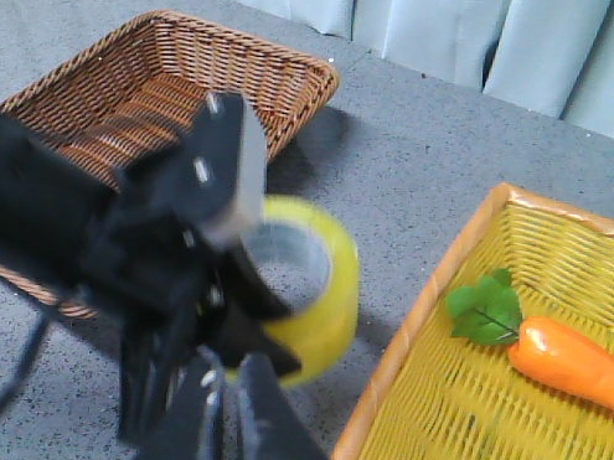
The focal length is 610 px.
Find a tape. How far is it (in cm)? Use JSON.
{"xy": [298, 234], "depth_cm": 37.7}
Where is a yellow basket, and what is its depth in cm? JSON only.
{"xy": [469, 451], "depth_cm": 37.6}
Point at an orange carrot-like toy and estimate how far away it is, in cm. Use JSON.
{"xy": [546, 351], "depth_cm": 38.6}
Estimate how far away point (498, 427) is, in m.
0.387
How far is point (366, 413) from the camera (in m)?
0.338
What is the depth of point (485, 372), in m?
0.411
